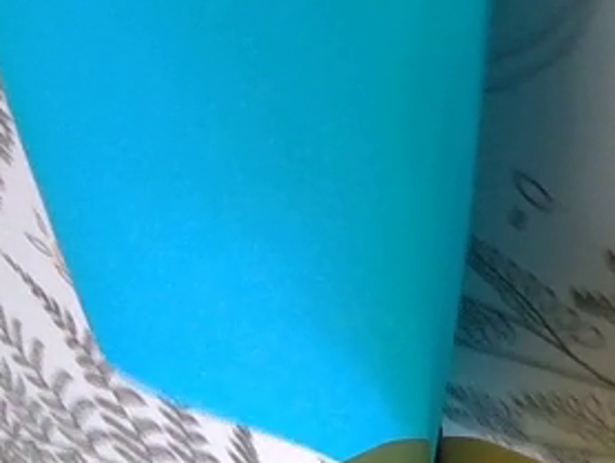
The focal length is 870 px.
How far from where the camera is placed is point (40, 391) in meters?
0.21

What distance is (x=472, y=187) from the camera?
85 millimetres

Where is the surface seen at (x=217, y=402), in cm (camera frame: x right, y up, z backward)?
(-1.4, -2.7, -14.3)

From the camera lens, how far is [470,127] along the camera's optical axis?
81mm

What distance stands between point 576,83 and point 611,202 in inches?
0.46

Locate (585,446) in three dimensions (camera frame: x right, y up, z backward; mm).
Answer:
(30, -23, -93)

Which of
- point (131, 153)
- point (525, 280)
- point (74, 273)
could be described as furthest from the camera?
point (74, 273)

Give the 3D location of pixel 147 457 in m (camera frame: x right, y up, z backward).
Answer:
(-0.031, -0.045, -0.183)

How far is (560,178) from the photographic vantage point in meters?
0.08

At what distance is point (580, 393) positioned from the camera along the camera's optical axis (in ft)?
0.29

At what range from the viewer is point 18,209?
17.2cm

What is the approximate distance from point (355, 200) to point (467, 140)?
0.02 m

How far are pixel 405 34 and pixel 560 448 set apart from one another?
4.9 centimetres

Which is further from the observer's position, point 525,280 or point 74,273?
point 74,273

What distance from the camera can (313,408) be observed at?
12.4cm

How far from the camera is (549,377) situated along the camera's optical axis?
0.302 feet

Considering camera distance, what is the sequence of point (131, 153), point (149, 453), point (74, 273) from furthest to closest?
1. point (149, 453)
2. point (74, 273)
3. point (131, 153)

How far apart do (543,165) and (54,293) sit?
123 millimetres

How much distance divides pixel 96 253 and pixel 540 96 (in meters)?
0.09

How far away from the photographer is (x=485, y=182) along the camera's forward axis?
0.09 meters

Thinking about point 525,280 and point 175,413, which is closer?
point 525,280
